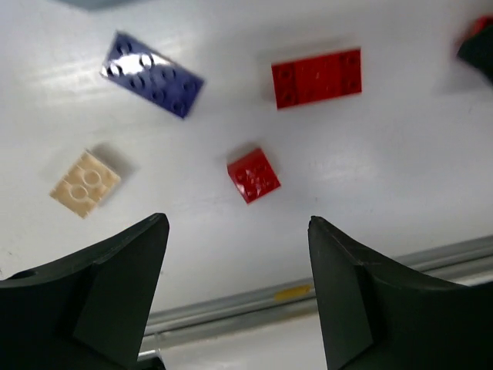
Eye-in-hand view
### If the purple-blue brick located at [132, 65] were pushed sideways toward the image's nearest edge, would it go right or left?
left

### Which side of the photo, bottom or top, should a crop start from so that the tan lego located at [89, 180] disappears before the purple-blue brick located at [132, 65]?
bottom

